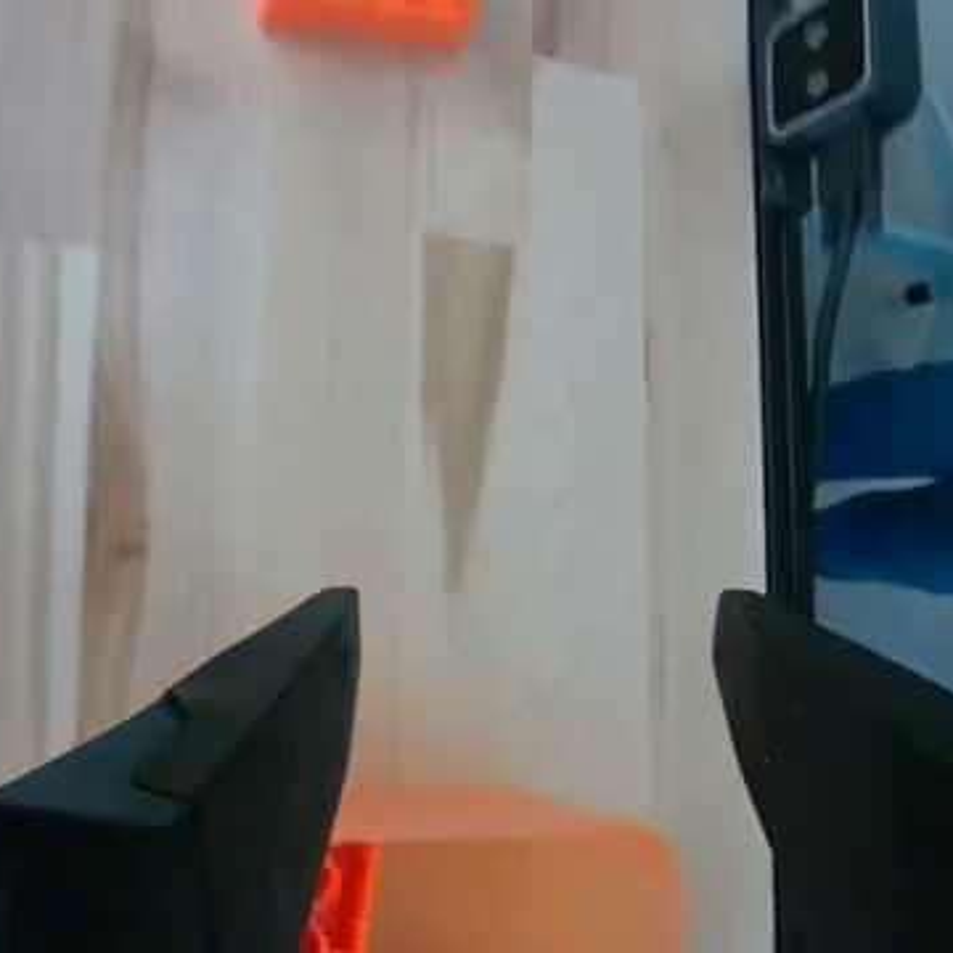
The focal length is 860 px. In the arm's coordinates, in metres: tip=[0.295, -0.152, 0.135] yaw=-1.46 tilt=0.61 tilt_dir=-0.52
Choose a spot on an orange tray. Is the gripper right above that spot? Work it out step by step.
Orange tray: at (496, 888)
Going straight down, the gripper lands at: (309, 612)
Gap right in the picture ≈ 0.061 m
Gap up in the picture ≈ -0.085 m
Picture right, in the arm's axes = (cos(yaw), sin(yaw)) = (cos(-1.46), sin(-1.46)) = (0.111, -0.994)
Picture up, in the arm's axes = (-sin(yaw), cos(yaw)) = (0.994, 0.111)
Move = gap right × picture right + gap up × picture up = 0.061 × (0.111, -0.994) + (-0.085) × (0.994, 0.111) = (-0.078, -0.070) m
Target = tip + move = (0.295, -0.152) + (-0.078, -0.070) = (0.217, -0.222) m
Length of the move = √((-0.078)² + (-0.070)²) = 0.105 m
Lined up (within 0.02 m)? 0.105 ≥ 0.02, so no
